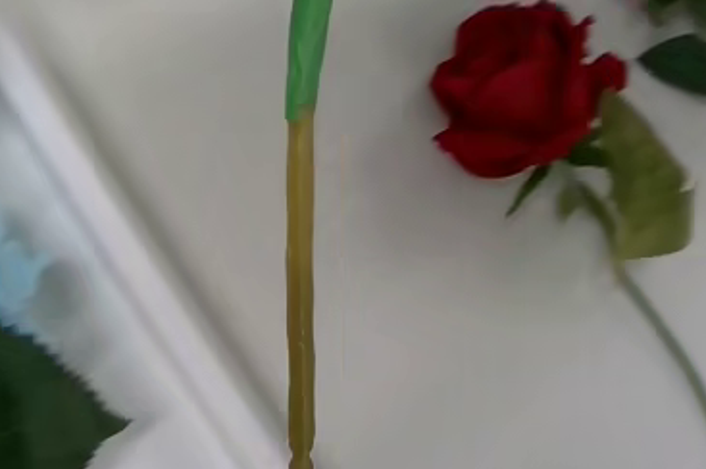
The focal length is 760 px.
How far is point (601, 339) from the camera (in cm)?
38.4
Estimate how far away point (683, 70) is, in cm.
39.8
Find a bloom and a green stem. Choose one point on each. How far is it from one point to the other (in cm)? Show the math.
Bloom: at (512, 89), depth ≈ 32.3 cm
Green stem: at (589, 200), depth ≈ 38.8 cm
Difference across the image ≈ 7.9 cm
Depth difference = 38.8 − 32.3 = 6.5 cm
Straight-line distance = √(difference across the image² + depth difference²) = √(7.9² + 6.5²) = 10.2 cm
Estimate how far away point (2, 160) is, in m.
0.311
